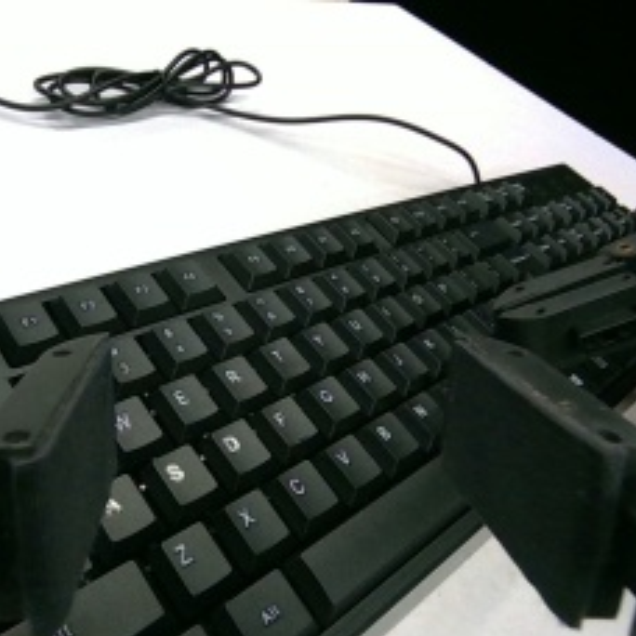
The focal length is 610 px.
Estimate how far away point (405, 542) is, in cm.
16.4
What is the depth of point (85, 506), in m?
0.09
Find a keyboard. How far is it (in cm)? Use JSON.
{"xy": [285, 511], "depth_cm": 16.1}
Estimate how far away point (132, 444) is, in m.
0.15
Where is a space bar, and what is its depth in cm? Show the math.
Position in the image: (341, 567)
Edge pixels: (358, 515), (398, 565)
Size in pixels = √((398 − 358)² + (565 − 515)²) = 64 px
Actual size ≈ 1.6 cm
Distance from the camera = focal length × actual size / size in pixels = 610 × 1.6 / 64 = 15.2 cm
